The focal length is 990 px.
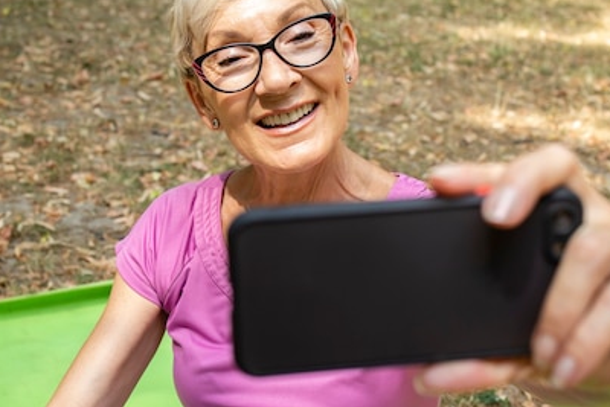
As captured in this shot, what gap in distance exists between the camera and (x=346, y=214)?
1.01 metres

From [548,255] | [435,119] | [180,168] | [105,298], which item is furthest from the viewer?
[435,119]

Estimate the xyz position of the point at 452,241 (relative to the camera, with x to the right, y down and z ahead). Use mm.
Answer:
(151, 39, 1024)

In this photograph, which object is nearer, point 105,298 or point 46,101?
point 105,298

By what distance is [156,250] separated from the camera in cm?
207

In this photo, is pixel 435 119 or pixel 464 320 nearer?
pixel 464 320

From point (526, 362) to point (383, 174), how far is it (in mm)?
1078

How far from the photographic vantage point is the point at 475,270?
104 cm

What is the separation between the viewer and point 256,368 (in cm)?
105

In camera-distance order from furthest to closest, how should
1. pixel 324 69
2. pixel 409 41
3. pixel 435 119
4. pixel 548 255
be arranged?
pixel 409 41 → pixel 435 119 → pixel 324 69 → pixel 548 255

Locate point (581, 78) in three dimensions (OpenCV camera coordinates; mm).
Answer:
(2109, -954, 7558)

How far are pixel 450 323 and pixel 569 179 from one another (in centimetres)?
19

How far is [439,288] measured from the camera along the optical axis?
1.04 m

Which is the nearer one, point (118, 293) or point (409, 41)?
point (118, 293)

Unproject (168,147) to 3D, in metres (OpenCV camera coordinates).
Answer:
(-0.82, -0.34, 5.93)

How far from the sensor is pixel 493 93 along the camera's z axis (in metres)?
7.17

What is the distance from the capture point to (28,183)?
17.3 ft

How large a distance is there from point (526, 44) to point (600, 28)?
1.24 metres

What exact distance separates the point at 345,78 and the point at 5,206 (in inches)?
132

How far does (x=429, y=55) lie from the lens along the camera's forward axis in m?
8.17

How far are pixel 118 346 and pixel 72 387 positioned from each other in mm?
124

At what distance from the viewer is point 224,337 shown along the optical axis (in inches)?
77.6

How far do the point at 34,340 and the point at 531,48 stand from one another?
584cm
